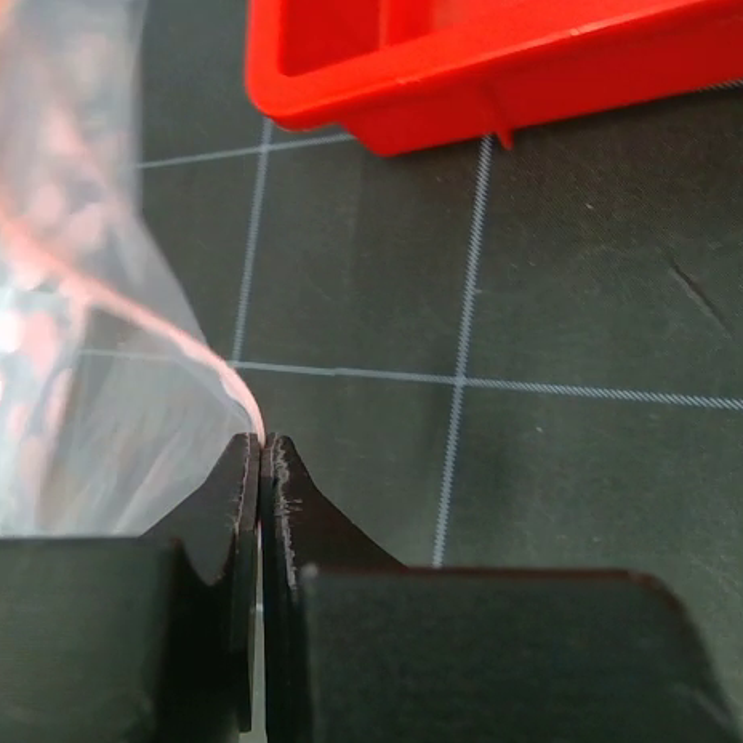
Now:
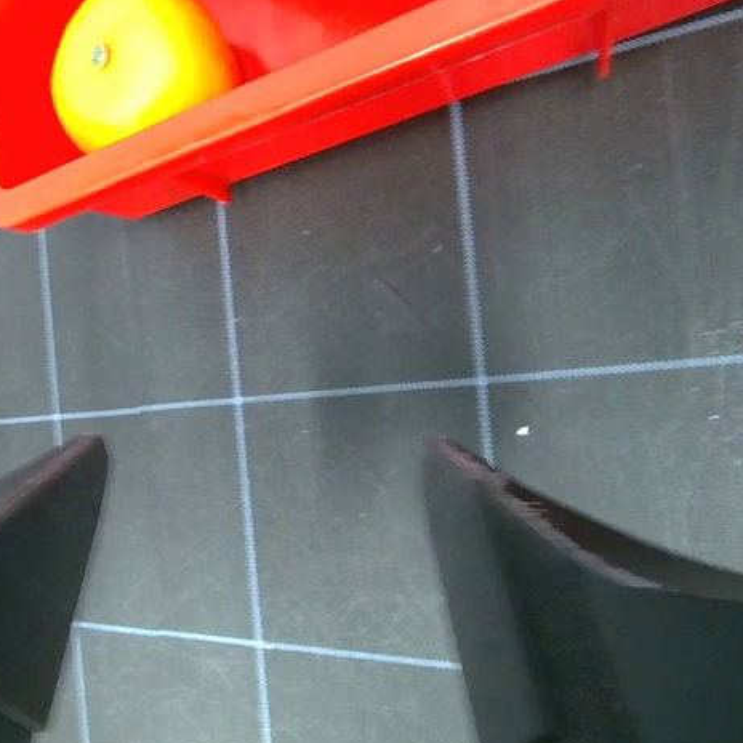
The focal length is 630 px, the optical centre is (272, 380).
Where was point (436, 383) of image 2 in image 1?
[731, 403]
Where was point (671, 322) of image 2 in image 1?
out of view
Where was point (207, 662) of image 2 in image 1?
hidden
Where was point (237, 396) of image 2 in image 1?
[460, 376]
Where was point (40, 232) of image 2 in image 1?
[260, 169]
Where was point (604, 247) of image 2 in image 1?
out of view
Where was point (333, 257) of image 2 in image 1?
[619, 238]
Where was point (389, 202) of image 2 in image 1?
[709, 185]
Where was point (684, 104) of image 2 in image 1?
out of view
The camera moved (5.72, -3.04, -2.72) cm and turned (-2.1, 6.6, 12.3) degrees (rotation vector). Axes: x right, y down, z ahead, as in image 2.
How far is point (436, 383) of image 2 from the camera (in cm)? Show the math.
Match in image 1: (731, 403)
Lens distortion: small
Without the rotation = (731, 403) rotated by (2.1, -6.6, -12.3) degrees = (622, 295)
Disparity in x = 622 − 436 = 186 px
Pixels from centre = 622 − 272 = 350 px
Depth = (focal length × move right − pixels from centre × move ahead) ÷ disparity = (630 × 5.72 − 350 × (-2.72)) ÷ 186 = (3603.6 − (-952)) ÷ 186 = 4555.6 ÷ 186 = 24.5 cm
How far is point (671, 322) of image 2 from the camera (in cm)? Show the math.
Match in image 1: out of view, so can't triangulate
Estimated depth ≈ 20.5 cm
